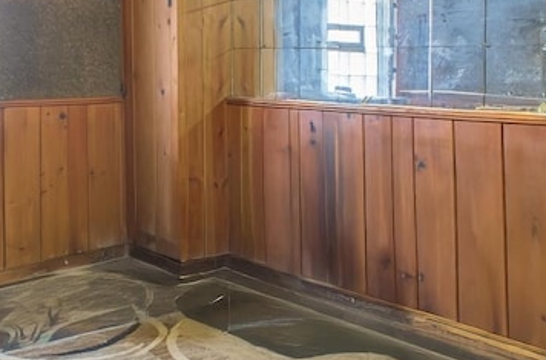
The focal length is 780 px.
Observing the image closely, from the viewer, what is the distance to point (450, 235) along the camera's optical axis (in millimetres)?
3510

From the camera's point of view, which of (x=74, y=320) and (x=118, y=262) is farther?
(x=118, y=262)

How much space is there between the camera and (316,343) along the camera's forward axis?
3.60 metres

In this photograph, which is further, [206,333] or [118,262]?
[118,262]

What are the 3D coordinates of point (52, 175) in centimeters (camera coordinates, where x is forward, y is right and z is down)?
(474, -136, -3)

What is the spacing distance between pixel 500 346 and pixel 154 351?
150cm

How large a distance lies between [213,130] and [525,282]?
2129 mm

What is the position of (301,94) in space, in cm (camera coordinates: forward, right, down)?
(428, 15, -47)

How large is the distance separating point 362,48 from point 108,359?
1.92 metres

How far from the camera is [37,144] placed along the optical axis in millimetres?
4648

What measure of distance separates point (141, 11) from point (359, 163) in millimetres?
1789

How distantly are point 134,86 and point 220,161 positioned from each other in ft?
2.48

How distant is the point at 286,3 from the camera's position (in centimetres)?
434

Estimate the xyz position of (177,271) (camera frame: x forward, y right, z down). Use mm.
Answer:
(4640, -576, 552)

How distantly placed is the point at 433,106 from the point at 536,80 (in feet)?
1.67

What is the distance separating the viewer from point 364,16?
12.6 ft

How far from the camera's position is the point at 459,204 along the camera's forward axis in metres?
3.46

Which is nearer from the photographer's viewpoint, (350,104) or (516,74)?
(516,74)

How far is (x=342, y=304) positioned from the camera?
4069 millimetres

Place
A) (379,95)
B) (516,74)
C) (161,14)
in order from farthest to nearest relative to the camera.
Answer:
(161,14)
(379,95)
(516,74)

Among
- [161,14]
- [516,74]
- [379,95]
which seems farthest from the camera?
[161,14]

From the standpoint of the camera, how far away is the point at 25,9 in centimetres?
451

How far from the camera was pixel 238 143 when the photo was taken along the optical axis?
468cm
